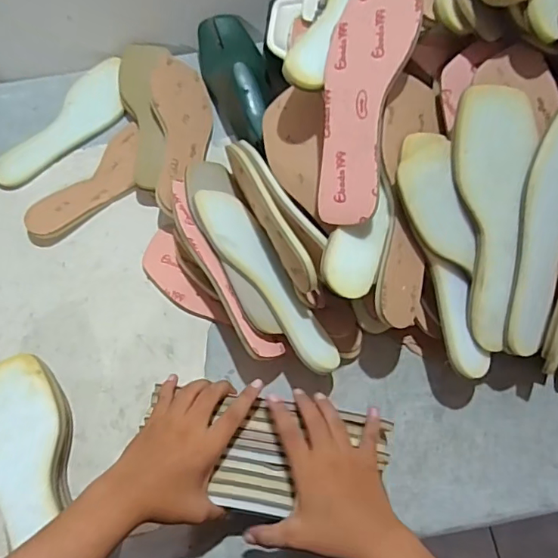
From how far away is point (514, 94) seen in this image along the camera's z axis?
0.468m

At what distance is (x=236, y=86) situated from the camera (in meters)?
0.624

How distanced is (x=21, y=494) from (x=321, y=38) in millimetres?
519

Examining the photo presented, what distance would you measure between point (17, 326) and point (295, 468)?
14.60 inches

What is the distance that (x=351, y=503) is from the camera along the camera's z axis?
1.360 feet

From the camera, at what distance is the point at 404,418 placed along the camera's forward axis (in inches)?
21.64

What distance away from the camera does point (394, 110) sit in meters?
0.497

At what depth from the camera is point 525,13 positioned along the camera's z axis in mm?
455

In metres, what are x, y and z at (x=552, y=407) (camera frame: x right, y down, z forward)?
(0.298, 0.142, 0.556)

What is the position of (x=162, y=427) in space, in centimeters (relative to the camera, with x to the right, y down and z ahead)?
(-10.2, 13.0, 43.3)

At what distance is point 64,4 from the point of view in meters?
0.644

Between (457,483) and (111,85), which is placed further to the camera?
(111,85)

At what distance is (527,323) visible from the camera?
499mm

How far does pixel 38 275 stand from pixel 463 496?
53.9 cm

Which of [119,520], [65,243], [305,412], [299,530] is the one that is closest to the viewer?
[119,520]

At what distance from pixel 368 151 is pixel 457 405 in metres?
0.289

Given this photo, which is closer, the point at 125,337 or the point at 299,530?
the point at 299,530

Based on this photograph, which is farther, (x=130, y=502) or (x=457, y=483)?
(x=457, y=483)

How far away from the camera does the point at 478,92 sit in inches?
18.22

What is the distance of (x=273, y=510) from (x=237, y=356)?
0.180 meters

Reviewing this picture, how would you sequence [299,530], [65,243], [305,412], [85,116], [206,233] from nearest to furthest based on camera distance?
[299,530] < [305,412] < [206,233] < [65,243] < [85,116]

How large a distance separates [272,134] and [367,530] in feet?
1.354

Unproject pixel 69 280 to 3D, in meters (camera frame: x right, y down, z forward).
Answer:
(-0.252, 0.003, 0.611)
